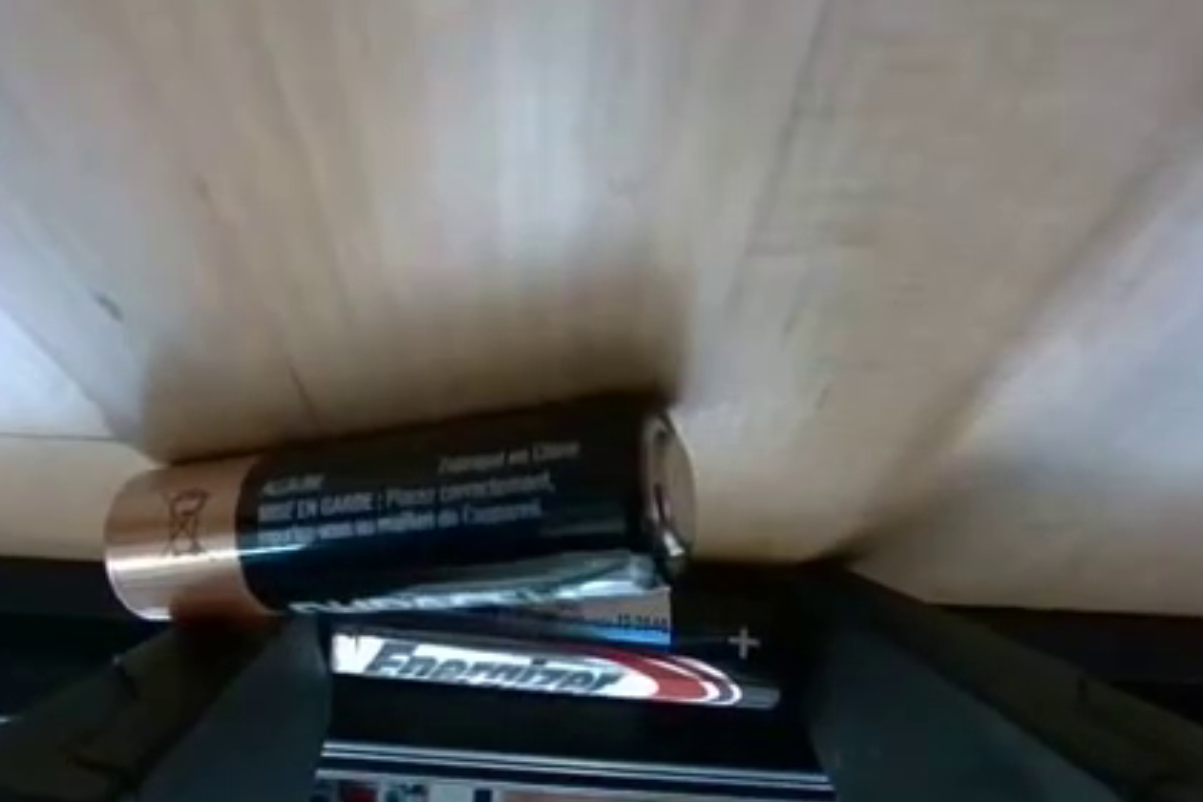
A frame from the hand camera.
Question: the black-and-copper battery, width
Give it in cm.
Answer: 1.4 centimeters

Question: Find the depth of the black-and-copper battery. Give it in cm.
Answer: 6.5 centimeters

